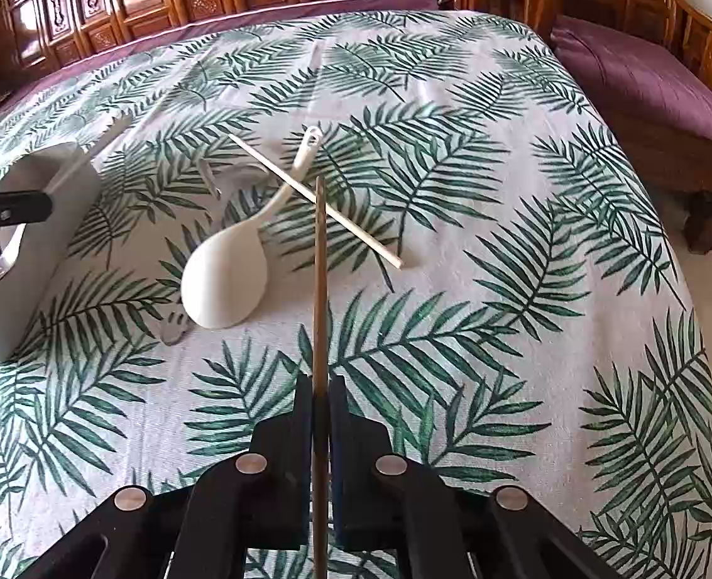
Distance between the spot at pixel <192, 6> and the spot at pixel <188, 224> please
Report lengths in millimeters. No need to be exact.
Taking depth into account, the spot at pixel <192, 6> and the spot at pixel <188, 224> are 1244 millimeters apart.

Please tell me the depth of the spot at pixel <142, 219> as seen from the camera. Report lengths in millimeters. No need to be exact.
The spot at pixel <142, 219> is at a depth of 271 millimeters.

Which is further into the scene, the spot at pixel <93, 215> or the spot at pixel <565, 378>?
Depth comparison of the spot at pixel <93, 215> and the spot at pixel <565, 378>: the farther is the spot at pixel <93, 215>.

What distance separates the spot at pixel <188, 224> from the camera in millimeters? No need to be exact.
From the lens, the spot at pixel <188, 224> is about 261 millimeters away.

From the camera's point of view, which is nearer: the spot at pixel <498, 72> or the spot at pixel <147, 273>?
When the spot at pixel <498, 72> and the spot at pixel <147, 273> are compared by distance to the camera, the closer is the spot at pixel <147, 273>.

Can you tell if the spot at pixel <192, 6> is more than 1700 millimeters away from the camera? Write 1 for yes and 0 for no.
0

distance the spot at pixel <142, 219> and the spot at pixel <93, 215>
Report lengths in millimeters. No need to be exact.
Measured point to point, the spot at pixel <142, 219> and the spot at pixel <93, 215> are 65 millimeters apart.

